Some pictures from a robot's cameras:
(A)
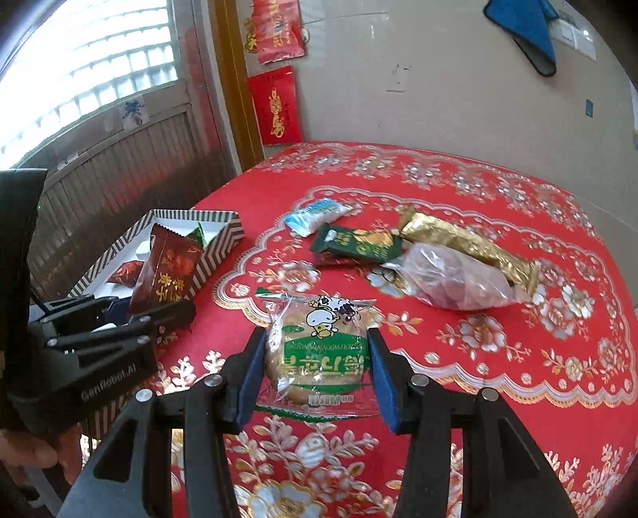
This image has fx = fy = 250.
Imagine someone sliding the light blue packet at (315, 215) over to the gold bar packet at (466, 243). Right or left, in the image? right
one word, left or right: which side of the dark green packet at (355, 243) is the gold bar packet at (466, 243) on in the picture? right
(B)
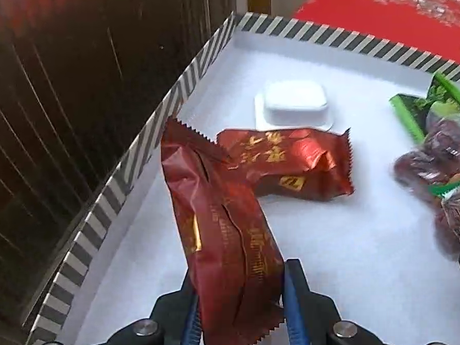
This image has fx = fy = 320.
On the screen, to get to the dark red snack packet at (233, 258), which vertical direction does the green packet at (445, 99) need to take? down
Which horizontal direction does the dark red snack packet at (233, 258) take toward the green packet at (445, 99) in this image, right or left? right
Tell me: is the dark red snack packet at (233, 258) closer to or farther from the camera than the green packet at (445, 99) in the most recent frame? closer
